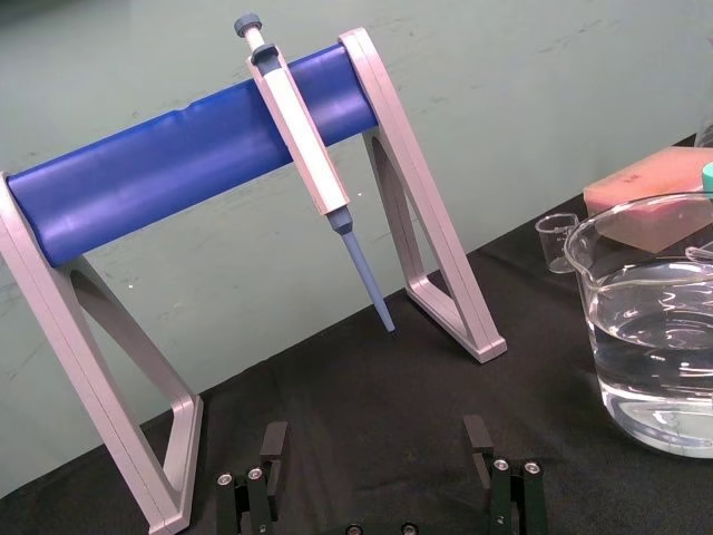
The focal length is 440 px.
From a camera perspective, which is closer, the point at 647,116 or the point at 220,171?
the point at 220,171

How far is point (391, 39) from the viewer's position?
0.726 m

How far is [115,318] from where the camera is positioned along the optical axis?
386 mm

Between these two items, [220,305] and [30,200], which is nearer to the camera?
[30,200]

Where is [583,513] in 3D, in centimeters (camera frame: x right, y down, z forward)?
(12.2, 13.4, 23.9)

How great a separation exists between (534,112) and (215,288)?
0.693 m

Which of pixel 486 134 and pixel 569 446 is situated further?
pixel 486 134

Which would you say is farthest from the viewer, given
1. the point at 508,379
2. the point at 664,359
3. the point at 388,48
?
the point at 388,48

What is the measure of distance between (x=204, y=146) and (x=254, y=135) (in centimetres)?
3.8

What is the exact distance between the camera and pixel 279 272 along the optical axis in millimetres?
793

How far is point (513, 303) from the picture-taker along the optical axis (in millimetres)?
428

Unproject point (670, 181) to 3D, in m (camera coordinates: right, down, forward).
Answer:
(0.281, -0.079, 0.397)

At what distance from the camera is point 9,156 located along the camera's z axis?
0.603m

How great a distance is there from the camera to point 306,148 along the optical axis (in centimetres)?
31.1

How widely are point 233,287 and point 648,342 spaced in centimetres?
66.4

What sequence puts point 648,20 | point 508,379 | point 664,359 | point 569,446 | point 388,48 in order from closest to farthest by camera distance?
1. point 664,359
2. point 569,446
3. point 508,379
4. point 388,48
5. point 648,20

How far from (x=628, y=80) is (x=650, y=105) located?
0.089 metres

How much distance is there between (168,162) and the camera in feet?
1.068

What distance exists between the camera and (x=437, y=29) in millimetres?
742

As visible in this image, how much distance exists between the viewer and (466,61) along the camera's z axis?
77.9 cm

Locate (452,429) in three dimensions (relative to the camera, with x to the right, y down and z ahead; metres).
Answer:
(0.069, 0.120, 0.327)

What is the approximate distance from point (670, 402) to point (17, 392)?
2.976 ft

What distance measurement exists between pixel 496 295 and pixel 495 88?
21.00 inches
